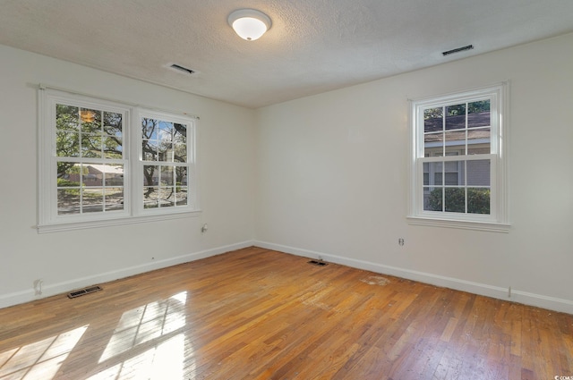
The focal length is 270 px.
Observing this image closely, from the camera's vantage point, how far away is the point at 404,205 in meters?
3.74

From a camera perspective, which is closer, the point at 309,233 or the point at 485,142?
the point at 485,142

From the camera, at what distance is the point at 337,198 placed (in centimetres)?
439

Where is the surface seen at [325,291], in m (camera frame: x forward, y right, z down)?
(3.30, 0.47, 1.23)

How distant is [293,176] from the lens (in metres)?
5.02

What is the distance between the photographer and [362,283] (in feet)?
11.6

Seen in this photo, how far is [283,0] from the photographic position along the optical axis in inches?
86.0

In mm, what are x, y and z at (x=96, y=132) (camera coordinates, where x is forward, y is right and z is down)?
(3578, -2499, -753)

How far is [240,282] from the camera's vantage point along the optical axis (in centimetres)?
356

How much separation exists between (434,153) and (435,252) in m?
1.29

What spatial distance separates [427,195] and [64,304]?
14.8 feet

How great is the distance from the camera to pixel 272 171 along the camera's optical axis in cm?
535

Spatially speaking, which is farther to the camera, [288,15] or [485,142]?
[485,142]

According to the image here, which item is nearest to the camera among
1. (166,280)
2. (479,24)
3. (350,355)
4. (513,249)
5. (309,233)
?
(350,355)

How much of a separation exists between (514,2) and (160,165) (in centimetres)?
447

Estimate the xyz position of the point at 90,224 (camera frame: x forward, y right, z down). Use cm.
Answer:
(348, -250, 45)

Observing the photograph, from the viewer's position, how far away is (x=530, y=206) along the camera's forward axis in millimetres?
2908

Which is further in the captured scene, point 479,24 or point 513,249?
point 513,249

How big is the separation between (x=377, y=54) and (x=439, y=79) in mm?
957

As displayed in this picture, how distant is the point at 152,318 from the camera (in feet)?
8.63

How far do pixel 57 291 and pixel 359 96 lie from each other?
4688 mm

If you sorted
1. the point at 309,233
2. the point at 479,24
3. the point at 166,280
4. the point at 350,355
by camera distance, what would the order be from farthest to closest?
the point at 309,233, the point at 166,280, the point at 479,24, the point at 350,355

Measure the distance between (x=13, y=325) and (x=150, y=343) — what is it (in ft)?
4.68
